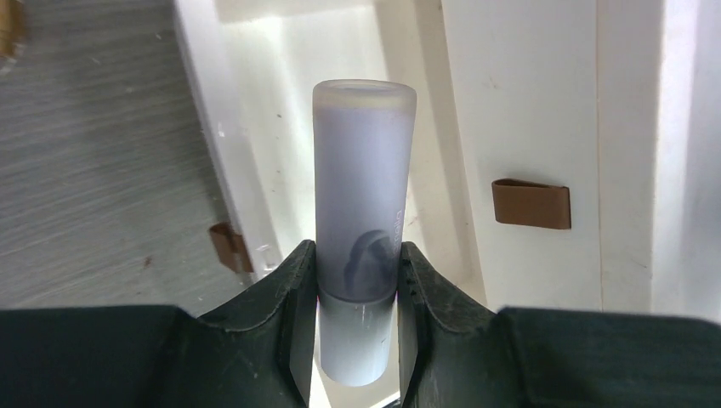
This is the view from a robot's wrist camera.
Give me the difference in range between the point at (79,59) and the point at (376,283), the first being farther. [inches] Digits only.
4.5
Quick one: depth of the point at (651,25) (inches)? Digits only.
4.6
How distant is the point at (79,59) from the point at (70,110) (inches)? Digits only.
1.3
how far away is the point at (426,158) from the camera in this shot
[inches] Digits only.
10.9
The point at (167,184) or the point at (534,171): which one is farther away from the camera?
point at (167,184)
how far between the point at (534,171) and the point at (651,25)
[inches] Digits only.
2.6
